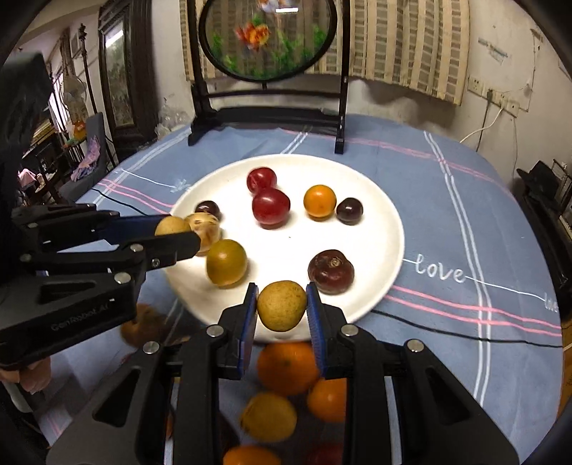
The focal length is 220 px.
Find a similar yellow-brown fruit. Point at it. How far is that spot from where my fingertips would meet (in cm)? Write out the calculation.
Where the fingertips would meet: at (284, 294), depth ≈ 12.9 cm
Similar yellow-brown fruit: at (282, 308), depth ≈ 10.2 cm
Ahead = object depth - fingertip depth = 10.2 - 12.9 = -2.7 cm
Right of the fingertips ≈ -0.1 cm
Down from the fingertips ≈ -0.1 cm
Total distance = √(ahead² + right² + down²) = √((-2.7)² + (-0.1)² + (-0.1)²) = 2.7 cm
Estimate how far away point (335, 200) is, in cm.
23.6
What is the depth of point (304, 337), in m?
0.136
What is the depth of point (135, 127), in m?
1.169
